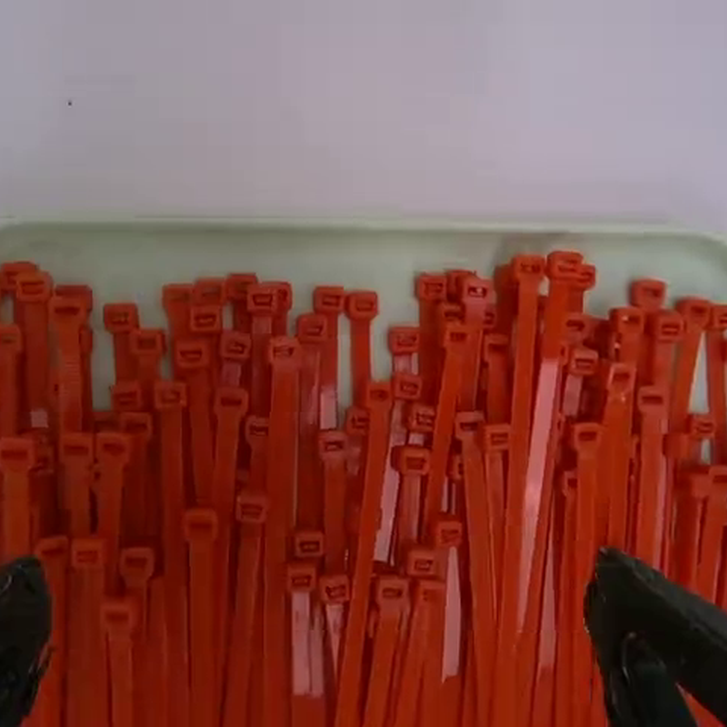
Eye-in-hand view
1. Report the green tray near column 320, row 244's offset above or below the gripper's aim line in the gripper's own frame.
Up: 2.7 centimetres.
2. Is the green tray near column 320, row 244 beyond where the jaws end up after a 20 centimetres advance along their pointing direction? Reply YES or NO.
NO.
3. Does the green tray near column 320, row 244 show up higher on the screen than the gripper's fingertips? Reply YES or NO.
YES.
